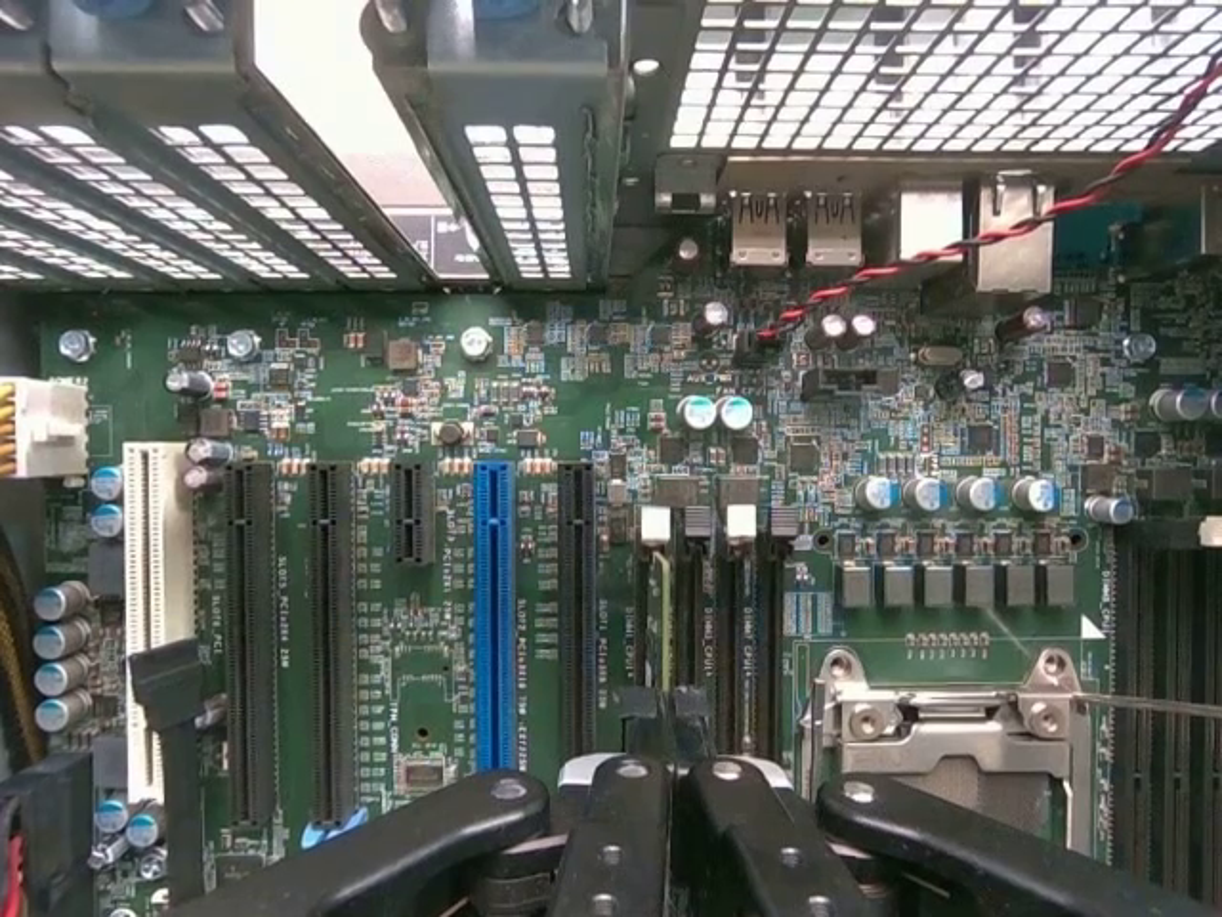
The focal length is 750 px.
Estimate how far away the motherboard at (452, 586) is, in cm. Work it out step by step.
Real size ~ 26.7 cm
Opposite edges: (63, 609), (1115, 548)
Size in the image = sqrt((1115 - 63)**2 + (609 - 548)**2) = 1054 px
Distance from the camera = focal length * real size / size in the image = 750 * 26.7 / 1054 = 19.0 cm
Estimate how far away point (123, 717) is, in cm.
19.0
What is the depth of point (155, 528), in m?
0.175
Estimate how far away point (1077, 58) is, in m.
0.119
